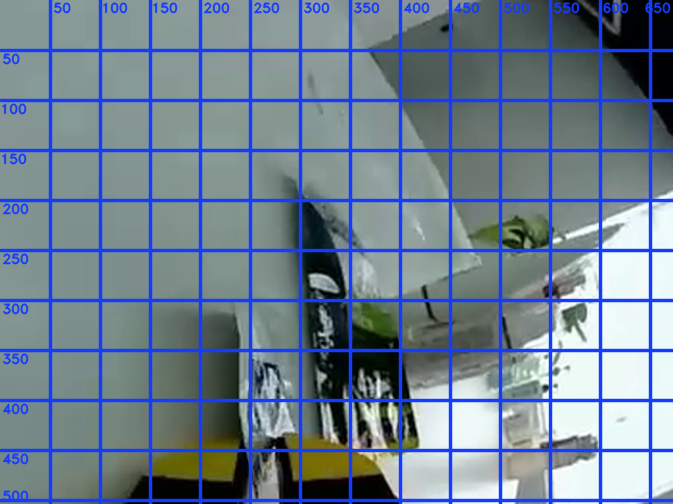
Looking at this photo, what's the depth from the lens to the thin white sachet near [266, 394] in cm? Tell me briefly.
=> Roughly 12.4 cm from the viewpoint.
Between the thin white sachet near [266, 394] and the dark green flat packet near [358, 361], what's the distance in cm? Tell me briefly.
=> 9.2 cm
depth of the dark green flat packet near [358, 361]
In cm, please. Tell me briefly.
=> Close to 20.8 cm.
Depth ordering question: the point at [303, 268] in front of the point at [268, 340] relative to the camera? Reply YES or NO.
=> NO.
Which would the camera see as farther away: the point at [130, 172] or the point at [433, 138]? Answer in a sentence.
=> It would be the point at [433, 138].
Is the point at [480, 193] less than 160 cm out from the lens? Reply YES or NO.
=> NO.
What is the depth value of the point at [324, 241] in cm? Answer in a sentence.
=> I'd estimate 21.5 cm.
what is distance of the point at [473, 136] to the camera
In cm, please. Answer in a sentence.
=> That's 267.9 cm.
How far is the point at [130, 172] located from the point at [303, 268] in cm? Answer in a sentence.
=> The distance is about 10.2 cm.
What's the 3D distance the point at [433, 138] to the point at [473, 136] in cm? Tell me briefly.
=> Around 30.1 cm, point to point.
